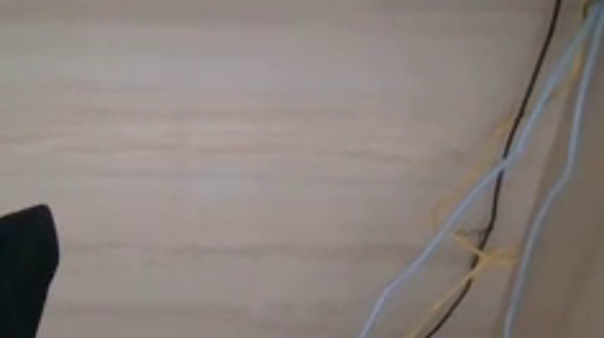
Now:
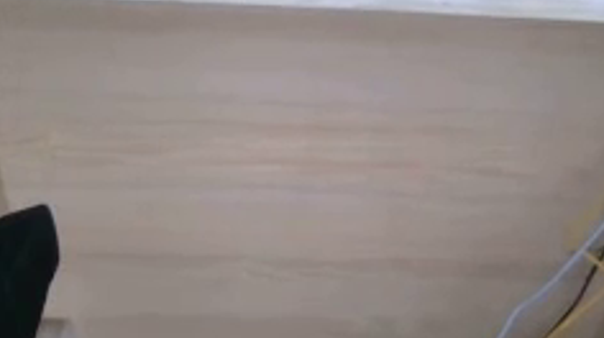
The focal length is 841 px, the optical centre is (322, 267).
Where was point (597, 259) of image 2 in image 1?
[474, 243]
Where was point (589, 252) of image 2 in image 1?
[458, 233]
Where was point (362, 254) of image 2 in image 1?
[244, 239]
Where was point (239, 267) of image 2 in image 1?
[125, 253]
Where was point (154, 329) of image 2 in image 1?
[51, 316]
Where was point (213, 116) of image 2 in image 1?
[74, 102]
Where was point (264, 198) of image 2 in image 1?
[138, 183]
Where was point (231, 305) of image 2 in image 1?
[123, 292]
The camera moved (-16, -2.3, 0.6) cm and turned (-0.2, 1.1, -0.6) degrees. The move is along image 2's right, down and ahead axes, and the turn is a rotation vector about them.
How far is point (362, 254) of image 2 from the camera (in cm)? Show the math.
Same point in image 1: (244, 239)
Lens distortion: small
With the camera's turn undone = (244, 239) rotated by (0.2, -1.1, 0.6) degrees = (228, 235)
Shift in x = 228 − 362 = -134 px
Pixels from centre = 228 − 322 = -94 px
Depth = (focal length × move right − pixels from centre × move ahead) / shift = (841 × (-16) − (-94) × 0.6) / (-134) = (-13456 − (-56.4)) / (-134) = -13399.6 / (-134) = 100.0 cm
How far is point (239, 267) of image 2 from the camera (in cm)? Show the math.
Same point in image 1: (125, 253)
Lens distortion: small
With the camera's turn undone = (125, 253) rotated by (0.2, -1.1, 0.6) degrees = (108, 248)
Shift in x = 108 − 239 = -131 px
Pixels from centre = 108 − 322 = -214 px
Depth = (focal length × move right − pixels from centre × move ahead) / shift = (841 × (-16) − (-214) × 0.6) / (-131) = (-13456 − (-128.4)) / (-131) = -13327.6 / (-131) = 101.7 cm
